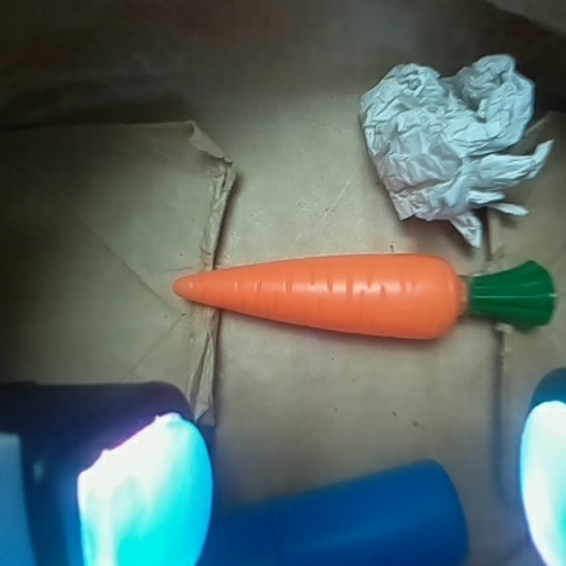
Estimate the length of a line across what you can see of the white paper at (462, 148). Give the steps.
Actual size ≈ 5.0 cm
Endpoints: (377, 173), (524, 131)
Size in pixels = sqrt((524 - 377)^2 + (173 - 131)^2) = 153 px
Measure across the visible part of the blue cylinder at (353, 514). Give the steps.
Actual size ≈ 7.5 cm
Endpoints: (219, 514), (463, 514)
Size in pixels = 463 - 219 = 244 px
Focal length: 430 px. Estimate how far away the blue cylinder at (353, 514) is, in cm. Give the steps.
Depth = focal length * actual size / size in pixels = 430 * 7.5 / 244 = 13.2 cm
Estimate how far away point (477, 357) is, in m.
0.160
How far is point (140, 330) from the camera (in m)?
0.151
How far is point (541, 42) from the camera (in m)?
0.158
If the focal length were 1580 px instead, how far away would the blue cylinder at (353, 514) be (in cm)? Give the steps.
Depth = focal length * actual size / size in pixels = 1580 * 7.5 / 244 = 48.6 cm
